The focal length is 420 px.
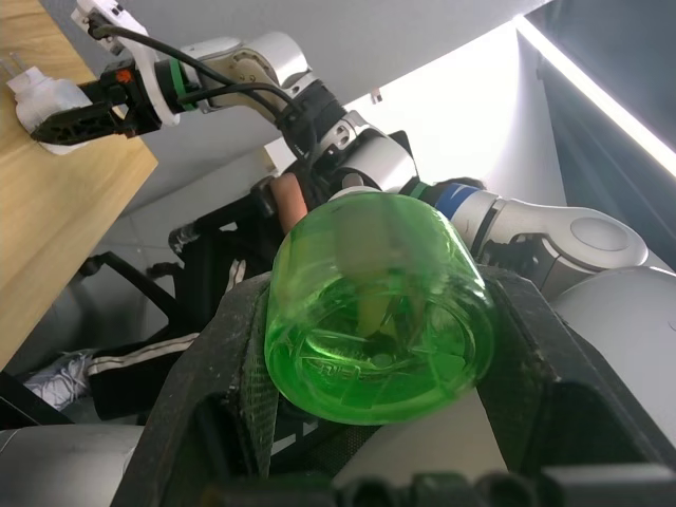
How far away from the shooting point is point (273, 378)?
0.07 meters

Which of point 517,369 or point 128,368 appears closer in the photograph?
point 517,369

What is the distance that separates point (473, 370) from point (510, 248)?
0.26 meters

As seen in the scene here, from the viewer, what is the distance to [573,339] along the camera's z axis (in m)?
0.07

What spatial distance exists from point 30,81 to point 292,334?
42.3 centimetres

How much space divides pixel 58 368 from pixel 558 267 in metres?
1.01

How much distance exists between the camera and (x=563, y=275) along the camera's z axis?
279mm

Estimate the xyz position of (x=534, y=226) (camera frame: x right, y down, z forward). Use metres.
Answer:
(0.143, -0.017, 0.300)

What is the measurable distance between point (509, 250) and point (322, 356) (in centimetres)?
26.8

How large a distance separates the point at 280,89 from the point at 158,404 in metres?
0.32

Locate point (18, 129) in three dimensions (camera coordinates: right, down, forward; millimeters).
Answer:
(-284, -108, 366)

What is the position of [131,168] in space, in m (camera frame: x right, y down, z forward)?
(-0.255, -0.101, 0.511)

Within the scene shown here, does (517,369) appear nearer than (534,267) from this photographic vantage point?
Yes

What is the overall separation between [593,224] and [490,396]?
0.27 metres

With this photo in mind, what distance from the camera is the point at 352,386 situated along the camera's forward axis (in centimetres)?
7.8

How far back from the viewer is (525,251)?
0.980 ft

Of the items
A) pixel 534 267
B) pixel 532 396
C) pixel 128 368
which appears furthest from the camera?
pixel 128 368

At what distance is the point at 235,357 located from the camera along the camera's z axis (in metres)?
0.06

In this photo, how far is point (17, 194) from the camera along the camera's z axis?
1.108 feet

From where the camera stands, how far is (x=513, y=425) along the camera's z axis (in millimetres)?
69

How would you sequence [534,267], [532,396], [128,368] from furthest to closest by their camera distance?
[128,368] > [534,267] > [532,396]

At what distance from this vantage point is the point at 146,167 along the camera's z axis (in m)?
0.54

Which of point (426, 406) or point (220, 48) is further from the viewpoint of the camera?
point (220, 48)
